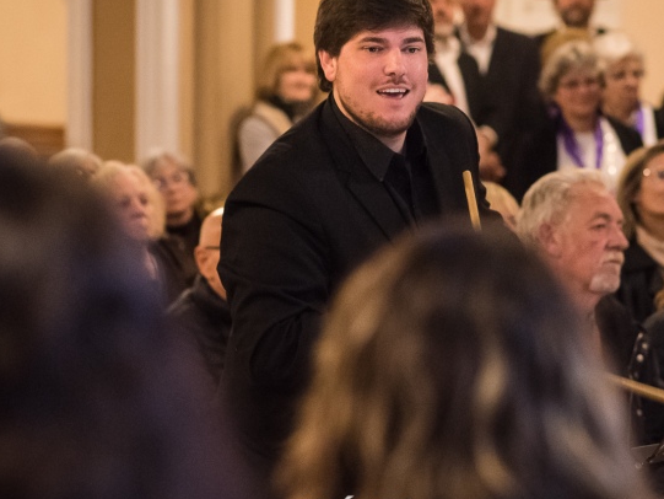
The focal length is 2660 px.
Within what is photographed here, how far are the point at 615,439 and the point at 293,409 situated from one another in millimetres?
2699

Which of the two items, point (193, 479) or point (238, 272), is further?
point (238, 272)

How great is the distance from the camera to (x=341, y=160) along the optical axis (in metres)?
4.90

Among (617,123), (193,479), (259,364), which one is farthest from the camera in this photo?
(617,123)

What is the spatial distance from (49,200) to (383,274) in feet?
1.61

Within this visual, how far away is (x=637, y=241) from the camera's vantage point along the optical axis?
9.28 meters

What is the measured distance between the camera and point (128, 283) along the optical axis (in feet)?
5.60

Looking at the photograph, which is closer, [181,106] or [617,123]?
[617,123]

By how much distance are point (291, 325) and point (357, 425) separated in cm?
249

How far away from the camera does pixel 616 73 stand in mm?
11666

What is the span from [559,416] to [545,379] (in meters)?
0.03

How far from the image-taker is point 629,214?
944 cm

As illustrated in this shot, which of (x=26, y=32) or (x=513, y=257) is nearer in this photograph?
(x=513, y=257)

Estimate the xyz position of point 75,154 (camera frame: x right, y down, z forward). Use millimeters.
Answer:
(-866, -321, 8986)

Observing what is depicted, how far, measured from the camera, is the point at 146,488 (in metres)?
1.73

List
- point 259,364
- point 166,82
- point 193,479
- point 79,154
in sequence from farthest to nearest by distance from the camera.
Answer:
point 166,82 > point 79,154 > point 259,364 > point 193,479

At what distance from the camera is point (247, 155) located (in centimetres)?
1350

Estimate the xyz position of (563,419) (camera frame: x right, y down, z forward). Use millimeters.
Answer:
(180, 132, 2063)

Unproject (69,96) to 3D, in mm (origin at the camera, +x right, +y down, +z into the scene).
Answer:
(-1300, -756, 13168)

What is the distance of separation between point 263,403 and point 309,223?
1.12 feet

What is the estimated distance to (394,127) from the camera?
16.1ft

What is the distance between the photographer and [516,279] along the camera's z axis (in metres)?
2.06
